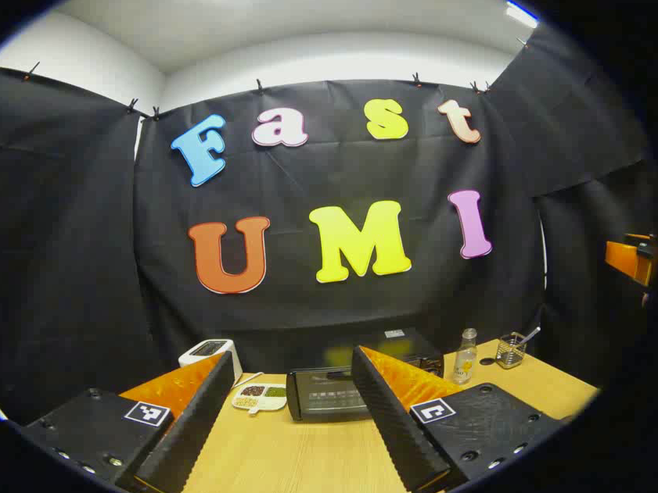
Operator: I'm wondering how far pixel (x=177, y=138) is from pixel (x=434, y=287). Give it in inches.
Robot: 46.9
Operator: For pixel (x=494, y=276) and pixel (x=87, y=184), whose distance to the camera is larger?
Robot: pixel (x=494, y=276)
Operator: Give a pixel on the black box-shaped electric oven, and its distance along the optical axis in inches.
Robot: (x=343, y=391), 17.0 inches
